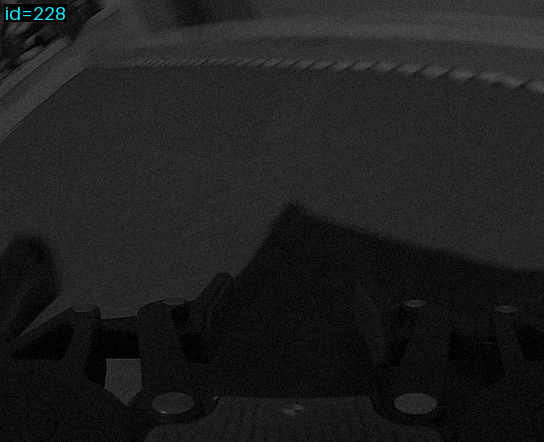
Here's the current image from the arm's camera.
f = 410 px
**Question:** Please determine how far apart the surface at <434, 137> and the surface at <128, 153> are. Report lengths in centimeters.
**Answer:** 47.0 centimeters

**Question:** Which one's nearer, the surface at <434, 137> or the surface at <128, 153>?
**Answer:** The surface at <434, 137>

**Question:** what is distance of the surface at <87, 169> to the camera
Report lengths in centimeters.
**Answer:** 65.7 centimeters

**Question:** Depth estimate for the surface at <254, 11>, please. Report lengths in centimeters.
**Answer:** 108.5 centimeters

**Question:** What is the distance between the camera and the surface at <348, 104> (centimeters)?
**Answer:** 47.3 centimeters

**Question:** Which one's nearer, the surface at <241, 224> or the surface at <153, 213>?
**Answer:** The surface at <241, 224>

